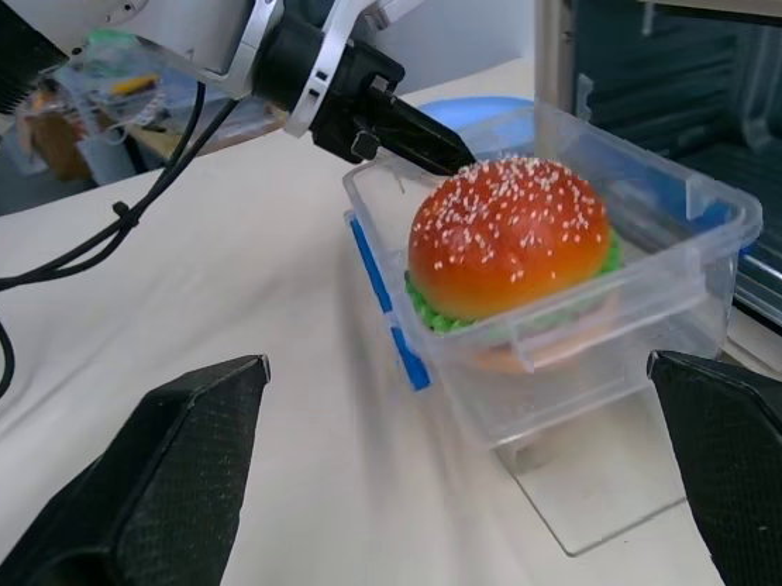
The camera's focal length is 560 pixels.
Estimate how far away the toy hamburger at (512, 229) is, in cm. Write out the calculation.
Real size ≈ 8.5 cm
Edges: (408, 266), (600, 200)
Size in pixels = √((600 − 408)² + (266 − 200)²) = 203 px
Depth = focal length × real size ÷ size in pixels = 560 × 8.5 ÷ 203 = 23.4 cm
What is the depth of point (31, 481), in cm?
29.9
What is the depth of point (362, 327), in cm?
36.2
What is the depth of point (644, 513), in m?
0.231
